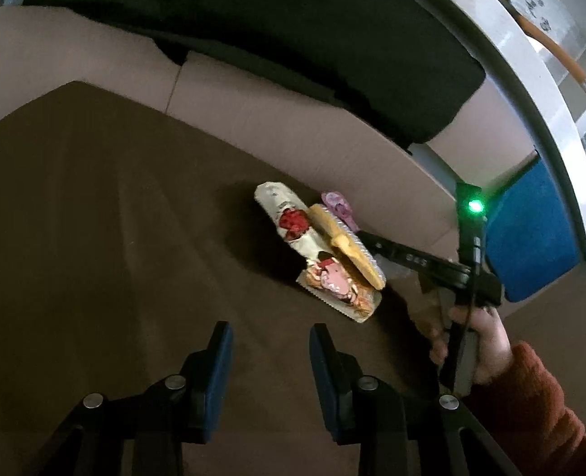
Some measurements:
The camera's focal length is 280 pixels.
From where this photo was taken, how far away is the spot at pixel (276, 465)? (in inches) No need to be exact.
5 in
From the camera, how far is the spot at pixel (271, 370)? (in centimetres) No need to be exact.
18 cm
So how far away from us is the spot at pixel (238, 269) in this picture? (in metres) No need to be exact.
0.22 m
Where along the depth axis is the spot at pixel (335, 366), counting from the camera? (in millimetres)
85 mm
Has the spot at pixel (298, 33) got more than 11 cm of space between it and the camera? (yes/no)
yes
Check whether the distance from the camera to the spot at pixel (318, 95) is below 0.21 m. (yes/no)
no
